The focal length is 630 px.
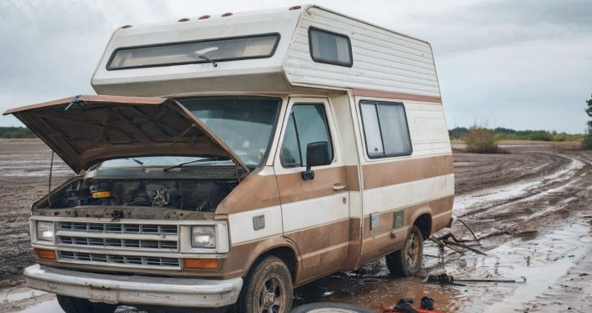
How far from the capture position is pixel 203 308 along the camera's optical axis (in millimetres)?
5099

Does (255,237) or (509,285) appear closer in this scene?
(255,237)

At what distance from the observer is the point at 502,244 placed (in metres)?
10.7

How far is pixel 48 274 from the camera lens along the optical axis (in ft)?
18.5

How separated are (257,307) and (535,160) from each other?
99.6 ft

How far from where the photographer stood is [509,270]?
345 inches

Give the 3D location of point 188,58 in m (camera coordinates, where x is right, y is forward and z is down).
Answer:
(-1.09, 6.51, -0.99)

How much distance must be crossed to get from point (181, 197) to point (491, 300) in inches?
155

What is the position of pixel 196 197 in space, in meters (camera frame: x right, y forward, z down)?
(-0.88, 5.60, 0.36)

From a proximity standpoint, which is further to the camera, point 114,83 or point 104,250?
point 114,83

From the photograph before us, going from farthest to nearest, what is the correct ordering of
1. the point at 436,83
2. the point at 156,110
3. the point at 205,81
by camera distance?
the point at 436,83 > the point at 205,81 > the point at 156,110

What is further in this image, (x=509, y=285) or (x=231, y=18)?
(x=509, y=285)

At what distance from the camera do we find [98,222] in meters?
5.46

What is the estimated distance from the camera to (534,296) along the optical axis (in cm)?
734

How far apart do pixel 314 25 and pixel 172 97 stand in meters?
1.65

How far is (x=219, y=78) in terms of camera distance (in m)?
6.21

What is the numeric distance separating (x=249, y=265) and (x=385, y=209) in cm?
253

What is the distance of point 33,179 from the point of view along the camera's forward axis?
20.3m

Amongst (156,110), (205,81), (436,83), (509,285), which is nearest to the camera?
(156,110)

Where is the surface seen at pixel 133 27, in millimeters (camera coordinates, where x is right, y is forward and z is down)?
(-1819, 7210, -1451)

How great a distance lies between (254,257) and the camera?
537 cm

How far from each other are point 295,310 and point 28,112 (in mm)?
2938

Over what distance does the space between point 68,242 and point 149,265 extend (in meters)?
0.91
